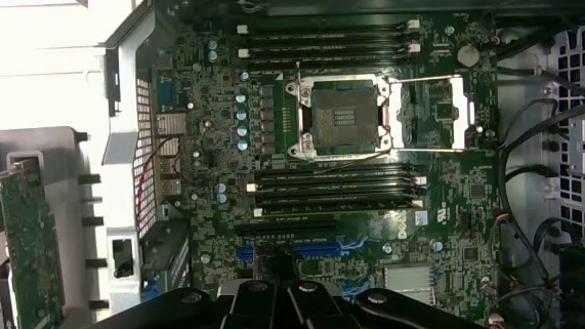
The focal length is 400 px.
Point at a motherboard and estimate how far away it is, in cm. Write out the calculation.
Position in the image: (332, 138)
Opposite edges: (160, 167), (496, 167)
Size in pixels = 496 - 160 = 336 px
Real size ≈ 30.1 cm
Distance = focal length · real size / size in pixels = 400 · 30.1 / 336 = 35.8 cm
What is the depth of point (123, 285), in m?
0.208
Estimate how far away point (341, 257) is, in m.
0.363
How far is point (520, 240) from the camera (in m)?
0.378
